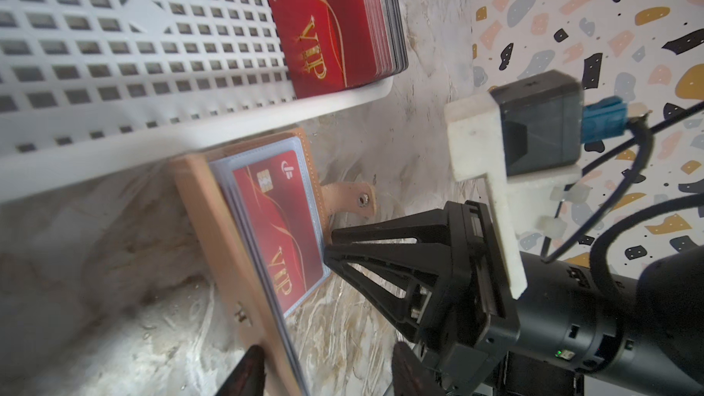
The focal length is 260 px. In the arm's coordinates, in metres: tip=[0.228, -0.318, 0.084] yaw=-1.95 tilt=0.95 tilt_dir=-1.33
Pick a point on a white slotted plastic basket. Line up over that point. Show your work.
White slotted plastic basket: pixel (82, 48)
Spot straight below the gripper: (232, 311)
Offset right in the picture ≈ -0.061 m
Offset up in the picture ≈ 0.105 m
Picture right, in the arm's axes = (cos(yaw), sin(yaw)) = (cos(-1.95), sin(-1.95)) = (-0.370, -0.929)
Picture up, in the arm's axes = (-sin(yaw), cos(yaw)) = (0.929, -0.370)
Move = offset right · picture right + offset up · picture up = -0.061 · (-0.370, -0.929) + 0.105 · (0.929, -0.370) = (0.120, 0.018) m
Target = tip + move = (0.228, -0.318) + (0.120, 0.018) = (0.348, -0.300) m
Distance to move = √(0.120² + 0.018²) = 0.121 m
Lined up to begin with (within 0.02 m)? 0.121 ≥ 0.02, so no
